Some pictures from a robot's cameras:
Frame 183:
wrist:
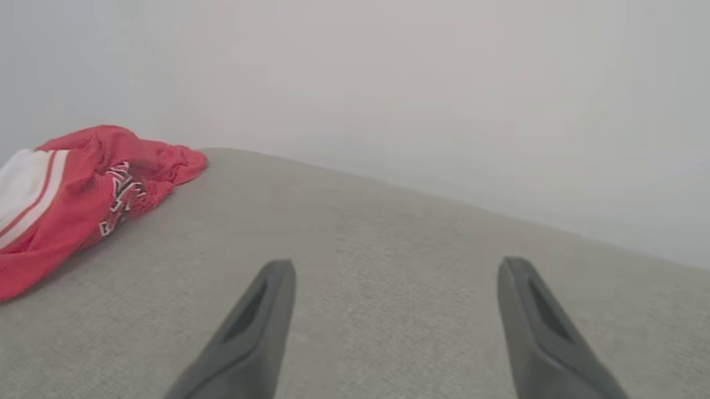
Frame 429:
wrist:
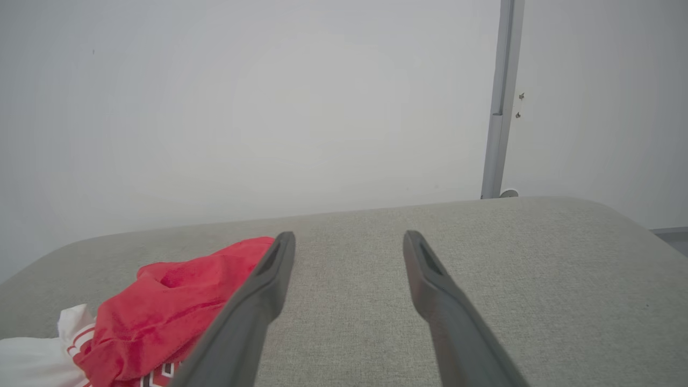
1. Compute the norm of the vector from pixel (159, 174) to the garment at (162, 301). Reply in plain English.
Straight line: 526 mm.
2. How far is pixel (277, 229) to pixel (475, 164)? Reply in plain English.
Roughly 447 mm.
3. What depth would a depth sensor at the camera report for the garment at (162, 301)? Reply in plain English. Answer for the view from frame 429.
Maybe 229 mm.
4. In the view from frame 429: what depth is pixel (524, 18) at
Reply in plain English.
525 mm, roughly.
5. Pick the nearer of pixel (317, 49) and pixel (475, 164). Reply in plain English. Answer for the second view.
That's pixel (317, 49).
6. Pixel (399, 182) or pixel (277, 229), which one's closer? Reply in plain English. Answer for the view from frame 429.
The closer one is pixel (277, 229).
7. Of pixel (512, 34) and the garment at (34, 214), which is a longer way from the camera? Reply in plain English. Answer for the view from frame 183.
pixel (512, 34)
